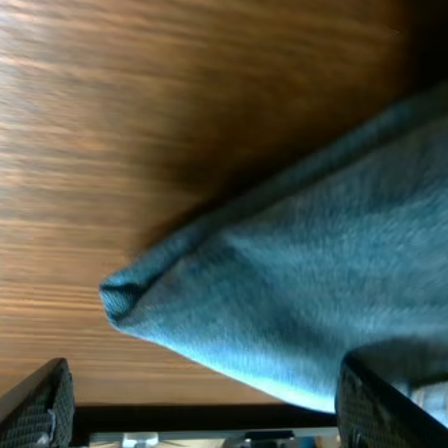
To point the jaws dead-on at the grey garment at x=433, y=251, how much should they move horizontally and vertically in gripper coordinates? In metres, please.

Move 0.051 m right and 0.024 m up.

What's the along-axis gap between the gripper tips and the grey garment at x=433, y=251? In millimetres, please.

Roughly 14 mm.

